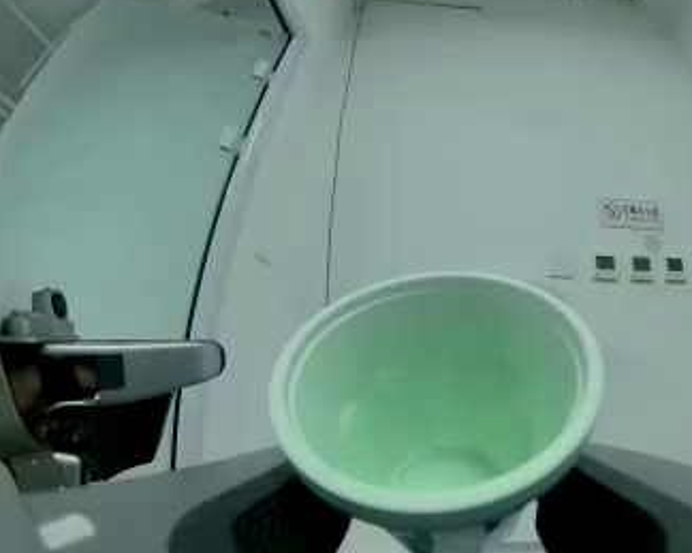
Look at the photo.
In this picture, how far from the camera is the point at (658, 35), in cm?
96.5 centimetres
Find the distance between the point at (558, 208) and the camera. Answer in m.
0.922 metres
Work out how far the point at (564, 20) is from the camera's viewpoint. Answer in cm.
117.4 centimetres
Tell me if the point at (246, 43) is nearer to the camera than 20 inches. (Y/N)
N
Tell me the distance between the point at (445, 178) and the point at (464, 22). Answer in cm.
103.4 centimetres
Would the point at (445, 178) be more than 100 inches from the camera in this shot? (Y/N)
N
